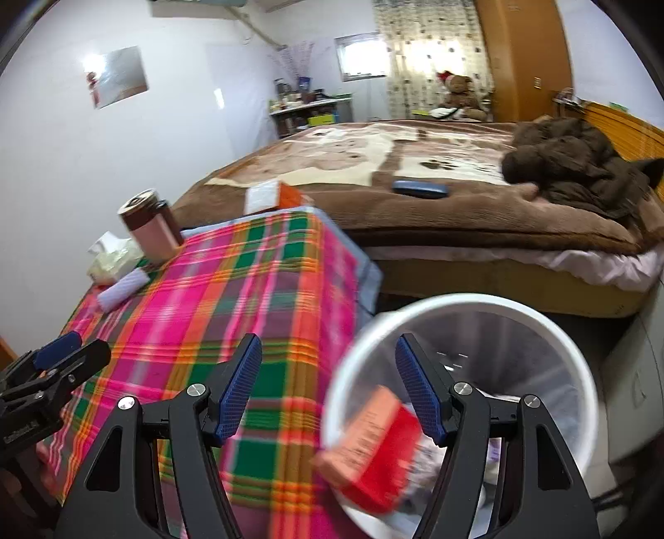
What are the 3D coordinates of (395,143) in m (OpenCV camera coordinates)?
(0.316, -0.602, 1.022)

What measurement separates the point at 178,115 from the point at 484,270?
1.852 m

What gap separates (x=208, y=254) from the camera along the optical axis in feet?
1.312

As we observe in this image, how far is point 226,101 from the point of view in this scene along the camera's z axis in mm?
1587

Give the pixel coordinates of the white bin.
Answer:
(581,373)

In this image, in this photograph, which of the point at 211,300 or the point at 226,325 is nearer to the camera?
the point at 226,325

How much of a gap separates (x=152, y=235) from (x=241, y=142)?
1.848 metres

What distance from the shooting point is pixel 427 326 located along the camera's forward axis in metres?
0.238

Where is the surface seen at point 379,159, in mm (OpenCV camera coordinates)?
(193, -417, 834)

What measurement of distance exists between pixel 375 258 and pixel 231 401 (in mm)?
497

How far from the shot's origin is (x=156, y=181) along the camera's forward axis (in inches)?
48.93

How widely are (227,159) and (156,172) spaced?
2.152 feet

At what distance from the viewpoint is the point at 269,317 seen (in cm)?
26.2

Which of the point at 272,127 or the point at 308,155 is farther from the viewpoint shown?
the point at 272,127

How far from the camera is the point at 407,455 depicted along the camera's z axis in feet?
0.489

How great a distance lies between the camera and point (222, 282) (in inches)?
12.99

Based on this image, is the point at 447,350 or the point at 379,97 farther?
the point at 379,97

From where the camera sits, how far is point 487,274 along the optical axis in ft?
1.544
